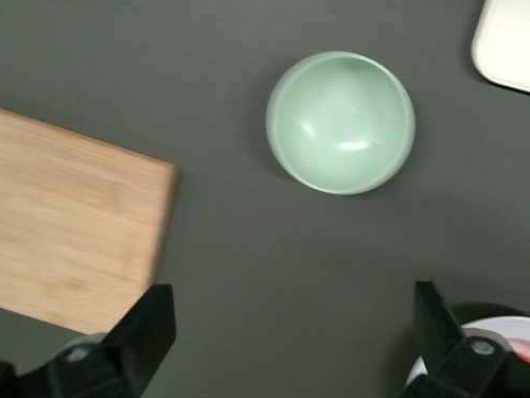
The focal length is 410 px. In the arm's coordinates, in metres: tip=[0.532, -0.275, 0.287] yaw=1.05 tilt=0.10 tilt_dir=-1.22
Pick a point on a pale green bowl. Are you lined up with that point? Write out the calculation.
Pale green bowl: pixel (340, 121)
Spot straight below the gripper: (328, 172)
Gap right in the picture: about 0.013 m
Gap up in the picture: about 0.049 m
Picture right, in the arm's axes = (cos(yaw), sin(yaw)) = (cos(1.05), sin(1.05)) = (0.498, 0.867)
Picture up, in the arm's axes = (-sin(yaw), cos(yaw)) = (-0.867, 0.498)
Move = gap right * picture right + gap up * picture up = 0.013 * (0.498, 0.867) + 0.049 * (-0.867, 0.498) = (-0.036, 0.036) m
New position = tip + move = (0.532, -0.275) + (-0.036, 0.036) = (0.496, -0.239) m
Length of the move = sqrt((-0.036)^2 + 0.036^2) = 0.051 m
Lined up (within 0.02 m)? 0.051 >= 0.02, so no
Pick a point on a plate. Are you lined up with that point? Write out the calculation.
Plate: pixel (499, 330)
Spot straight below the gripper: (328, 172)
Gap right in the picture: about 0.185 m
Gap up in the picture: about -0.182 m
Picture right, in the arm's axes = (cos(yaw), sin(yaw)) = (cos(1.05), sin(1.05)) = (0.498, 0.867)
Picture up, in the arm's axes = (-sin(yaw), cos(yaw)) = (-0.867, 0.498)
Move = gap right * picture right + gap up * picture up = 0.185 * (0.498, 0.867) + (-0.182) * (-0.867, 0.498) = (0.250, 0.070) m
New position = tip + move = (0.532, -0.275) + (0.250, 0.070) = (0.782, -0.205) m
Length of the move = sqrt(0.250^2 + 0.070^2) = 0.260 m
Lined up (within 0.02 m)? 0.260 >= 0.02, so no
